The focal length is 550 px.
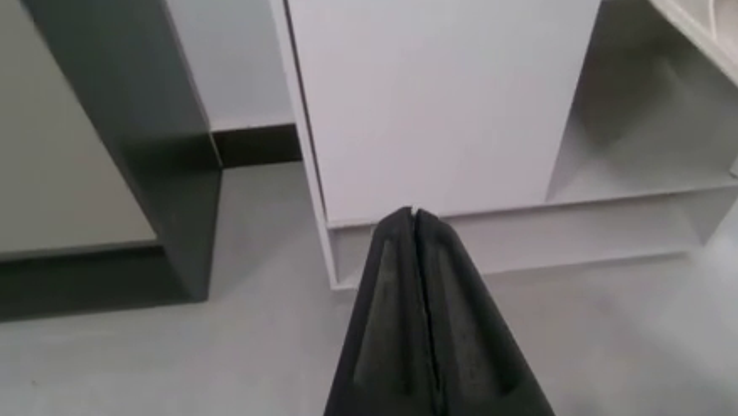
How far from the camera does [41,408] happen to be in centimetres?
68.2

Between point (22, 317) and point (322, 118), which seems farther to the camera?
point (22, 317)

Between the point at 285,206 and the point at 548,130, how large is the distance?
1.500ft

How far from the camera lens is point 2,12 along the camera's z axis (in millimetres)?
443

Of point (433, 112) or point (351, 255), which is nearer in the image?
point (433, 112)

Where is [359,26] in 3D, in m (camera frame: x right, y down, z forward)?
(-0.008, -0.152, 0.477)

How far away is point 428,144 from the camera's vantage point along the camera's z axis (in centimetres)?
57.9

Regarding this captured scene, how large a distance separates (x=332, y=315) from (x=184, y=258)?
0.688 feet

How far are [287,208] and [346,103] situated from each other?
0.39m

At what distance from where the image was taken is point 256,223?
0.87 metres

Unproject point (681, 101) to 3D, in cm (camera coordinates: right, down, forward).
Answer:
(42.4, -14.3, 75.5)

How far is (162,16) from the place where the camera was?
2.433 feet

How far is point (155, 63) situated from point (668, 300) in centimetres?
74.1

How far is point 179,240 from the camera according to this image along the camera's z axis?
0.71 metres

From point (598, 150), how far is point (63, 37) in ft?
2.00

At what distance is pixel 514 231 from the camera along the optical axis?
2.599 feet

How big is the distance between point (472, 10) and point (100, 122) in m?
0.36

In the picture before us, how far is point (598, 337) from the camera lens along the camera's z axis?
2.330 ft

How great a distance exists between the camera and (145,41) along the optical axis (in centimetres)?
67.5

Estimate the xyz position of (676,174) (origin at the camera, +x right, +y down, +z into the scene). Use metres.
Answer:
(0.380, -0.041, 0.681)

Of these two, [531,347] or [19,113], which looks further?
[531,347]
